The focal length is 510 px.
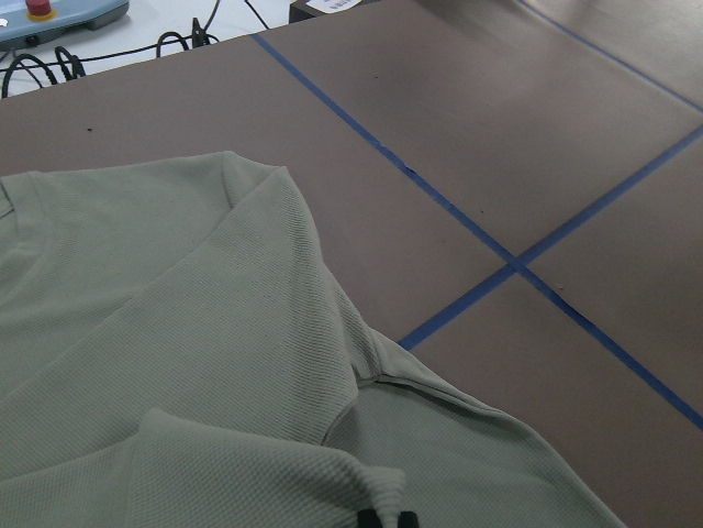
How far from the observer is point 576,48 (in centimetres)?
66.9

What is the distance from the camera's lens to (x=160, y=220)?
0.393 metres

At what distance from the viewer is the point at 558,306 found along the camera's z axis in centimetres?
39.4

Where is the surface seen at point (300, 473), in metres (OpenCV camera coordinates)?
(-0.019, 0.076, 0.187)

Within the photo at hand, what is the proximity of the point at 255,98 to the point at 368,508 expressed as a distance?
0.431 m

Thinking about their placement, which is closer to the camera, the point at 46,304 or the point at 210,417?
the point at 210,417

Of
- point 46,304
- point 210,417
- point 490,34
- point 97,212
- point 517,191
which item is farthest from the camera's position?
point 490,34

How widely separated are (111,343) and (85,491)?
8.9 centimetres

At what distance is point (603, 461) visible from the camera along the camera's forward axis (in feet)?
1.052

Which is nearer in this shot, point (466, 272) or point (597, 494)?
point (597, 494)

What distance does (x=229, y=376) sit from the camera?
32.0 cm

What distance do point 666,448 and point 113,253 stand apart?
1.311 ft

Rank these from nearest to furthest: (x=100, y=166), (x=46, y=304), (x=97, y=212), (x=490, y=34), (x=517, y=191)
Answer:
(x=46, y=304)
(x=97, y=212)
(x=100, y=166)
(x=517, y=191)
(x=490, y=34)

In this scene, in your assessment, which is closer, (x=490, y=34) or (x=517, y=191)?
(x=517, y=191)

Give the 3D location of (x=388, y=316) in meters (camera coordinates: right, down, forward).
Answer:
(0.026, 0.035, 0.367)

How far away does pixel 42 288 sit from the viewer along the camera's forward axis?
0.342 metres

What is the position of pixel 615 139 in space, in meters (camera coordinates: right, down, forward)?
(0.284, -0.138, 0.550)

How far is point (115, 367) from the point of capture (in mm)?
314

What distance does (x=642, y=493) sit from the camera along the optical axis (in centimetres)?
31.1

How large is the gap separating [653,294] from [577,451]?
16.8 cm

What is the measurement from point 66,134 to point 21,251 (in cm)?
13.3

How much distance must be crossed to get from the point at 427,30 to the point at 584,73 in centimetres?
20.2

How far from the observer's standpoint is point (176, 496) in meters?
0.207
